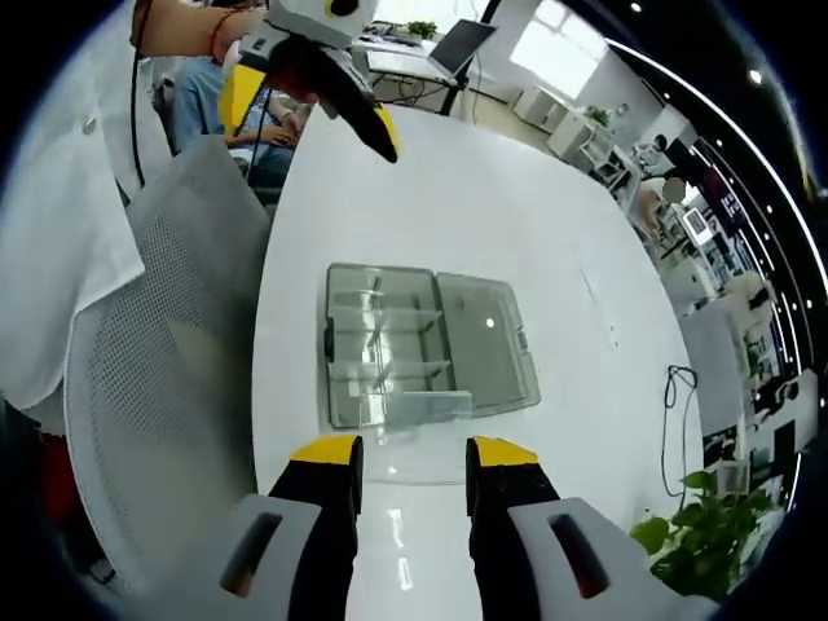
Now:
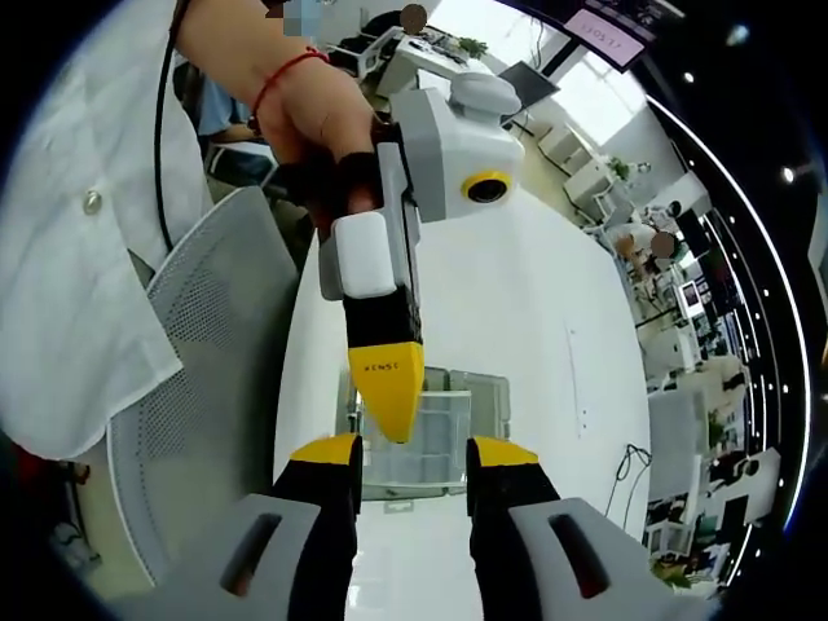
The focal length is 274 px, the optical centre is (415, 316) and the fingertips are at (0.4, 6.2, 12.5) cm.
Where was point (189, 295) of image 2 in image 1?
[160, 224]
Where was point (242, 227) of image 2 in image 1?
[207, 165]
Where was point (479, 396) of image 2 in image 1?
[480, 304]
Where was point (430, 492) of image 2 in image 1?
[437, 419]
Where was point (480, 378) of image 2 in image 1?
[477, 284]
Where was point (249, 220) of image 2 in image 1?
[212, 158]
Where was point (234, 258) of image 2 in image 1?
[202, 195]
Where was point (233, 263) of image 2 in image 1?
[201, 199]
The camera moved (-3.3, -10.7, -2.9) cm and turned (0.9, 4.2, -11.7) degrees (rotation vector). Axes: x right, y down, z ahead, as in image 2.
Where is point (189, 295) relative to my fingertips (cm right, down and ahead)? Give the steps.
Match in image 1: (160, 224)
Lens distortion: too large to triangulate
Estimated depth ~ 16.6 cm
Right of the camera ~ -18.4 cm
Down from the camera ~ -1.7 cm
From the fingertips = (right, down, depth) - fingertips = (-18.4, -1.7, 16.6) - (0.4, 6.2, 12.5) = (-18.8, -7.9, 4.1) cm
Would the fingertips close on that exact spot? no
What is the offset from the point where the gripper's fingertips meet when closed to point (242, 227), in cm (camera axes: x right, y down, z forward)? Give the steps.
Match in image 1: (207, 165)
Lens distortion: too large to triangulate
Estimated depth ~ 20.6 cm
Right of the camera ~ -15.9 cm
Down from the camera ~ -8.2 cm
From the fingertips = (right, down, depth) - fingertips = (-15.9, -8.2, 20.6) - (0.4, 6.2, 12.5) = (-16.3, -14.4, 8.1) cm
Would the fingertips close on that exact spot? no
